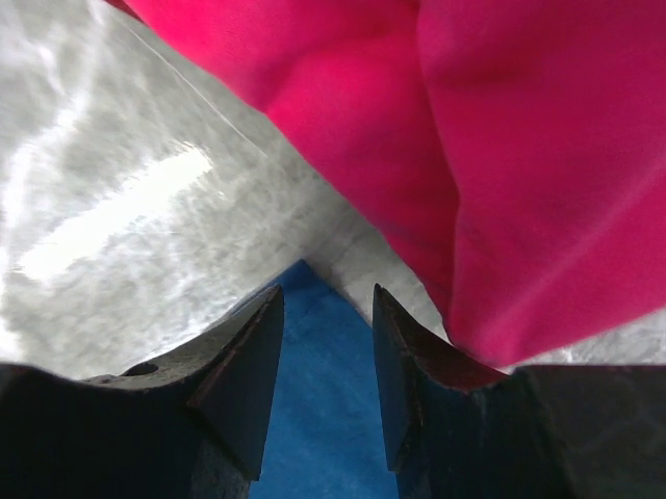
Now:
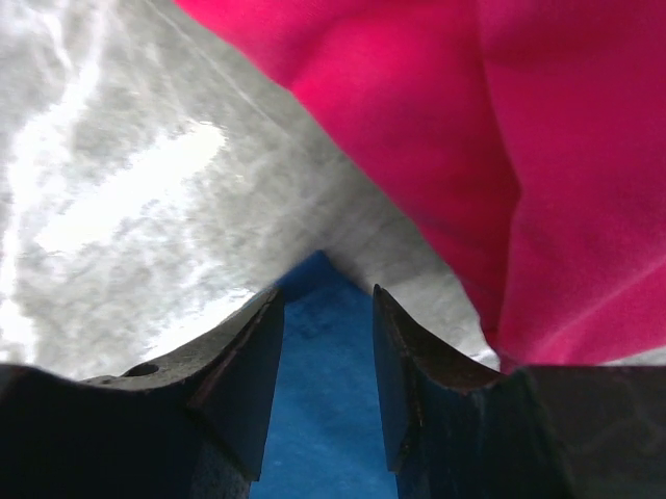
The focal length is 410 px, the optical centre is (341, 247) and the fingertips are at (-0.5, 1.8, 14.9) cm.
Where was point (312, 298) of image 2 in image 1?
[294, 305]
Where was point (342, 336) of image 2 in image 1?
[323, 341]
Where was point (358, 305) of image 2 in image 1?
[339, 311]
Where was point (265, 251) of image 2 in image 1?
[246, 263]
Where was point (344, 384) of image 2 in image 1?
[326, 389]
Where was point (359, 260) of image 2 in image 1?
[336, 269]
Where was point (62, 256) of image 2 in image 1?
[51, 271]
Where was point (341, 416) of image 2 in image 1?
[324, 421]
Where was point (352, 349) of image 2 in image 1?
[332, 355]
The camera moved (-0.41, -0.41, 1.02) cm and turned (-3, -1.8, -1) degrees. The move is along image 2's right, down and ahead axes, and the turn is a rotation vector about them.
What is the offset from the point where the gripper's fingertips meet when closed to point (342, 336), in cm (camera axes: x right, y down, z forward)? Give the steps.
Same point in image 1: (323, 341)
Lens distortion: small, but the point shifts too little to triangulate reliably
Depth ~ 16.6 cm
Right of the camera = (x - centre x) * depth / focal length = (342 - 341) * 16.6 / 410 = 0.0 cm
Down from the camera = (y - centre y) * depth / focal length = (336 - 247) * 16.6 / 410 = 3.6 cm
Offset = (right, down, depth) - fingertips = (0.0, 3.6, 16.6) - (-0.5, 1.8, 14.9) = (0.5, 1.8, 1.7) cm
Between the fingers? no
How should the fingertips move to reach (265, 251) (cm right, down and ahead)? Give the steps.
Same point in image 1: (246, 263)
Lens distortion: small
With the camera's turn undone = (246, 263) rotated by (3, 1.8, 1) degrees = (259, 240)
Shift in y = 240 - 251 = -11 px
Pixels from centre = 240 - 247 = -7 px
Depth = (focal length * move down - pixels from centre * move ahead) / shift = (410 * (-0.41) - (-7) * 1.02) / (-11) = (-168.1 - (-7.14)) / (-11) = -160.96 / (-11) = 14.6 cm
Right of the camera = (x - centre x) * depth / focal length = (265 - 341) * 14.6 / 410 = -2.7 cm
Down from the camera = (y - centre y) * depth / focal length = (251 - 247) * 14.6 / 410 = 0.1 cm
Offset = (right, down, depth) - fingertips = (-2.7, 0.1, 14.6) - (-0.5, 1.8, 14.9) = (-2.2, -1.7, -0.3) cm
Between the fingers? maybe
